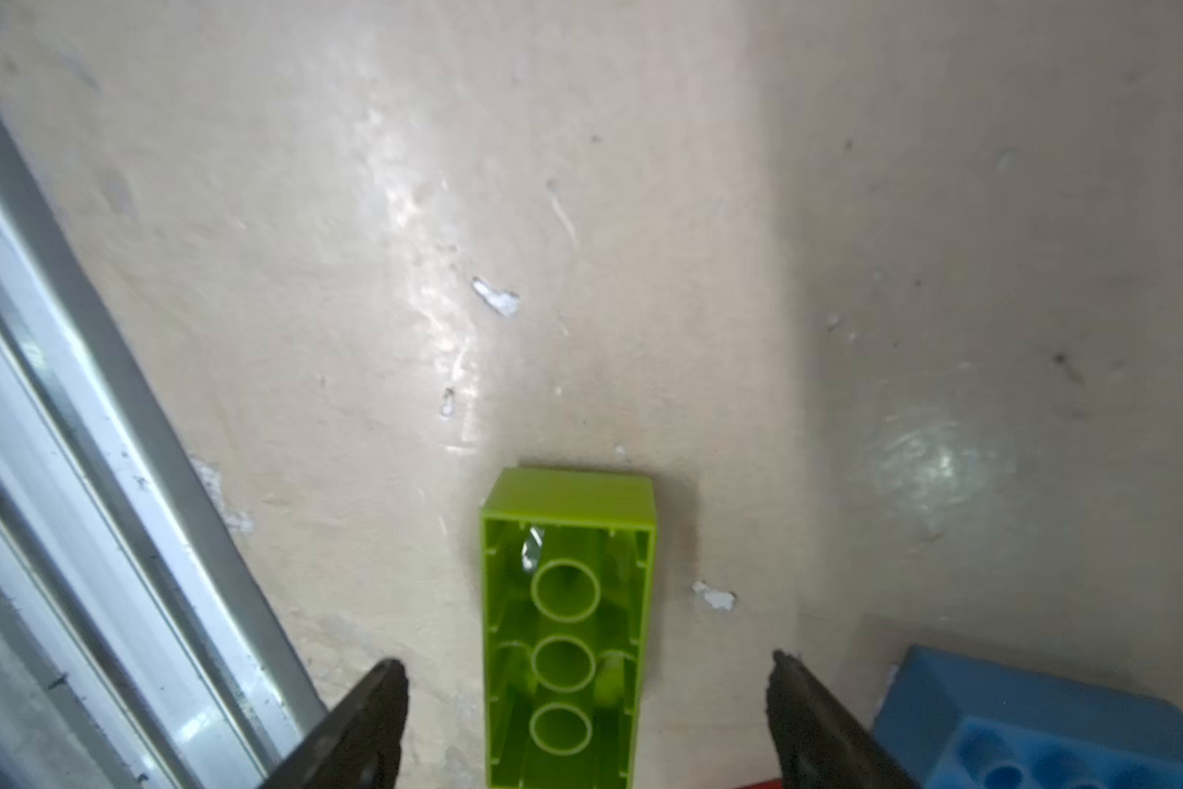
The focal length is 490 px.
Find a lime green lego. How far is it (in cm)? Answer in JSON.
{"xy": [568, 586], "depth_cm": 9.8}
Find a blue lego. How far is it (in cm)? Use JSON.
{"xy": [1063, 768], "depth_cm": 9.9}
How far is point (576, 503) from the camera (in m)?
0.09
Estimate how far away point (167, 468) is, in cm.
11.7
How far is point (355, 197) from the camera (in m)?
0.10
